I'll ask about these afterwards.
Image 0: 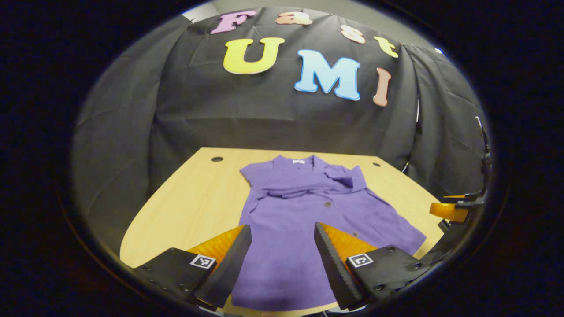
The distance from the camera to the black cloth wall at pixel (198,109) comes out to 65.1 centimeters.
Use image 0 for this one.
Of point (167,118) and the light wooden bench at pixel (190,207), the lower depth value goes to the light wooden bench at pixel (190,207).
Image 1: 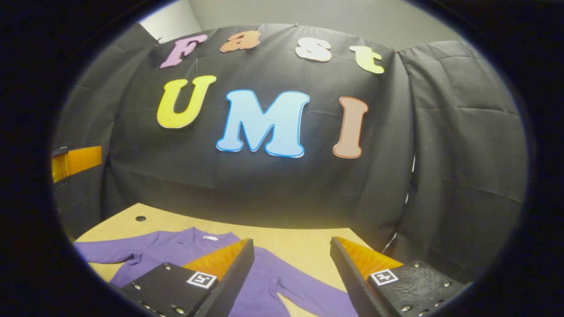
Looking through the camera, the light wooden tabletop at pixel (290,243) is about 48.1 centimeters away.
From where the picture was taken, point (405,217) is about 53.5 centimeters away.
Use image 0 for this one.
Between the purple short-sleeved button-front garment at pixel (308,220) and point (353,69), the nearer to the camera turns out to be the purple short-sleeved button-front garment at pixel (308,220).
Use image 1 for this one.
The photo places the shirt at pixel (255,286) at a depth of 24.3 centimeters.
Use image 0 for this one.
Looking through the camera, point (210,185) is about 41.6 centimeters away.
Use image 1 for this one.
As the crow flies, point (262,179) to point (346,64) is 73.2 centimeters.
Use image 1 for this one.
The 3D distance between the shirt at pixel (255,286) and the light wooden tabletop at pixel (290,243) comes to 25.6 centimeters.
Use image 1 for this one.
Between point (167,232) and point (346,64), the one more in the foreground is point (167,232).
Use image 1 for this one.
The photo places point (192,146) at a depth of 58.8 centimeters.
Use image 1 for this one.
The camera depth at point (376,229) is 61.0 centimeters.
